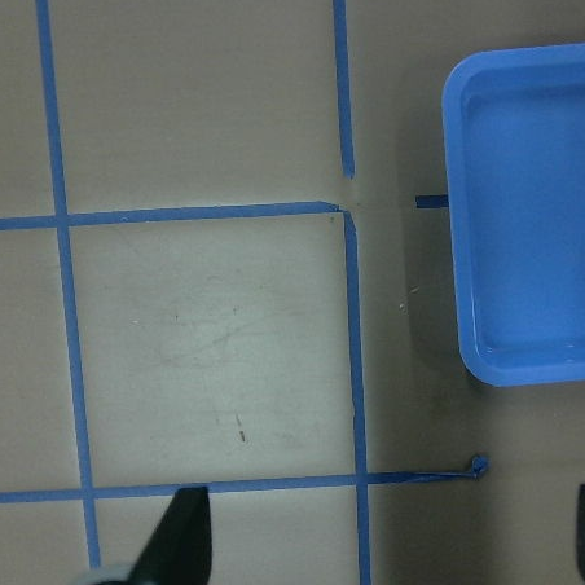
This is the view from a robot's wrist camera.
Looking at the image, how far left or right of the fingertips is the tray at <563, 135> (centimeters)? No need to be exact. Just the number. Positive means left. -17
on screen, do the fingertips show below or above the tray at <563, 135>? below
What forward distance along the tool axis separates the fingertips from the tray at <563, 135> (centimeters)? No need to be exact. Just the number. 36
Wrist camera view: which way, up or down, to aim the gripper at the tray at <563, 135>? up
